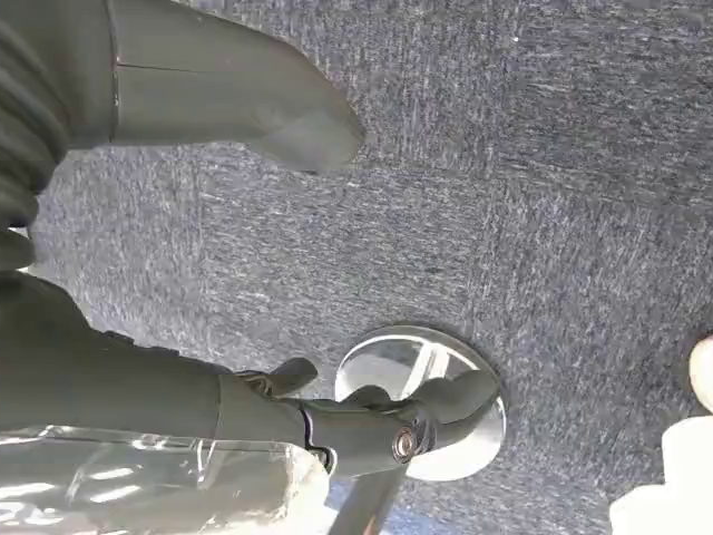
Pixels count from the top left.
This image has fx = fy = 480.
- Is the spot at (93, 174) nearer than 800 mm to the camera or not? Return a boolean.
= false
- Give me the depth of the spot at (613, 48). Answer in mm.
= 569
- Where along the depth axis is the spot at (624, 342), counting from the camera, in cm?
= 71.1
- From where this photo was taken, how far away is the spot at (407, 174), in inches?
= 29.0
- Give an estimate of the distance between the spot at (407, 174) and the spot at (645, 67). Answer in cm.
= 33.3
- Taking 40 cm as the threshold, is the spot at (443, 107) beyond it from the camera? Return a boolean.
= true
